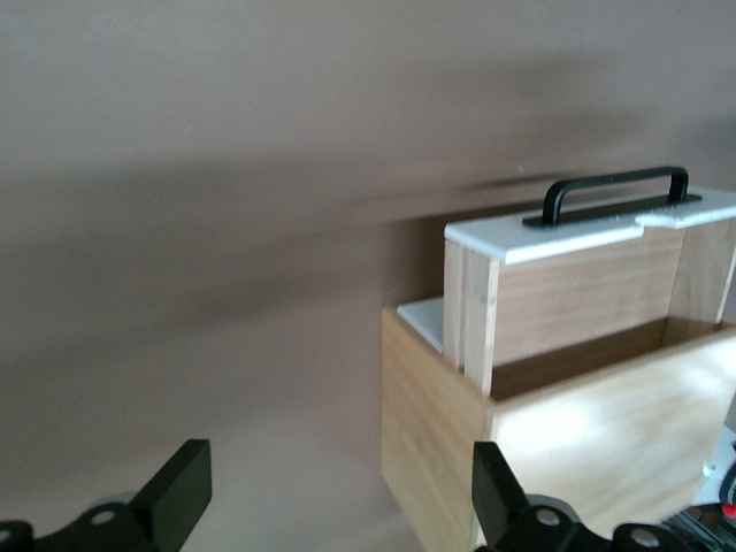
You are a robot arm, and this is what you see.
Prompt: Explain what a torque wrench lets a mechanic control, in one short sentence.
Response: It lets a mechanic control how tightly a bolt or nut is turned.

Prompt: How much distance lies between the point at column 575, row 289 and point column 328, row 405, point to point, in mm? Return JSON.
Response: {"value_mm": 304}

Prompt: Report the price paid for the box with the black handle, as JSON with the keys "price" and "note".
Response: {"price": null, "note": "The price can't be told from the photo."}

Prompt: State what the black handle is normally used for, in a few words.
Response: Gripping to lift or pull

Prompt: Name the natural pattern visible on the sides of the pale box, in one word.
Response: Woodgrain

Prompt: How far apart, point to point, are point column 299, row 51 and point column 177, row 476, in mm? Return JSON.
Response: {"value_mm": 351}

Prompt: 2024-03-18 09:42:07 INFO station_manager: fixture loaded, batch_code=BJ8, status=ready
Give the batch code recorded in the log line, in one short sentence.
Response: The batch code is BJ8.

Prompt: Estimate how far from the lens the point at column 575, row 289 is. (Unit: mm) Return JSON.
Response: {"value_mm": 462}

